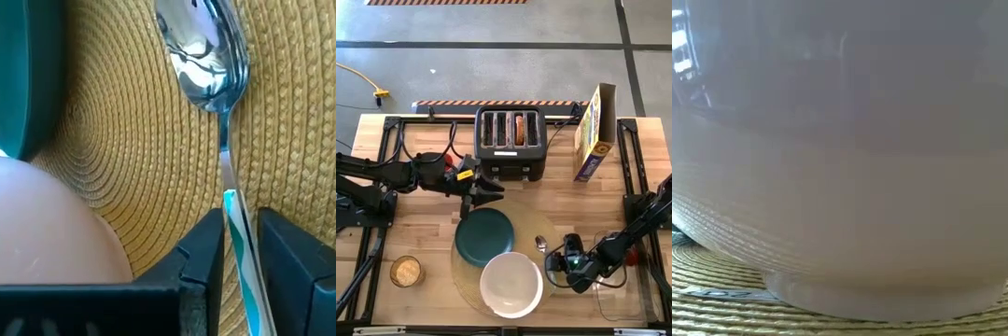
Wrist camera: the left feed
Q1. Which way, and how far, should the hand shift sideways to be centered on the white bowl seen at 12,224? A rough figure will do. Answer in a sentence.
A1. The lateral shift required before the jaws line up with the white bowl seen at 12,224 is 9 cm left.

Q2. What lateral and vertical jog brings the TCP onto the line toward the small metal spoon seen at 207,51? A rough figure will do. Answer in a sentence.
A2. For the TCP to aim directly at the small metal spoon seen at 207,51, the required in-plane correction is 1 cm left and 6 cm up.

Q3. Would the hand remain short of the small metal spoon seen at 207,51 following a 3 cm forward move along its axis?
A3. No.

